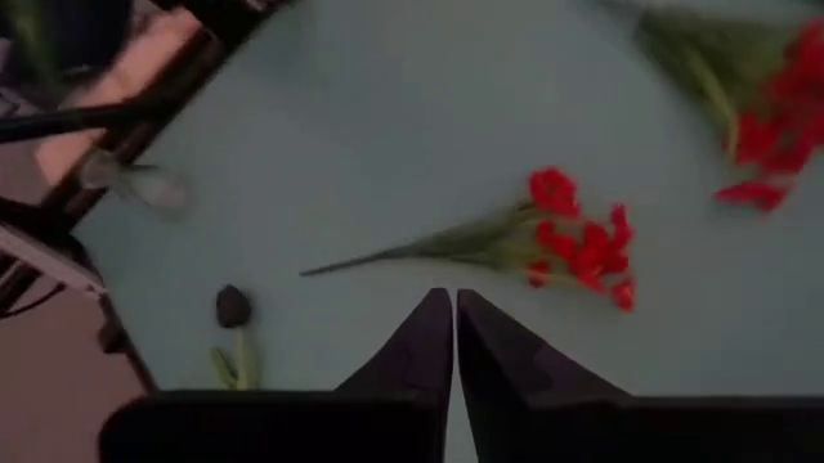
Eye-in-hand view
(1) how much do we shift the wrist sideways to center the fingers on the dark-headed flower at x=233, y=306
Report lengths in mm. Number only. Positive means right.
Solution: -203
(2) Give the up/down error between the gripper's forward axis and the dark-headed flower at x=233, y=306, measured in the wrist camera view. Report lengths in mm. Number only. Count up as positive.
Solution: -171
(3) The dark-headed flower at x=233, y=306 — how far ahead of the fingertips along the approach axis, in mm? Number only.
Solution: 288
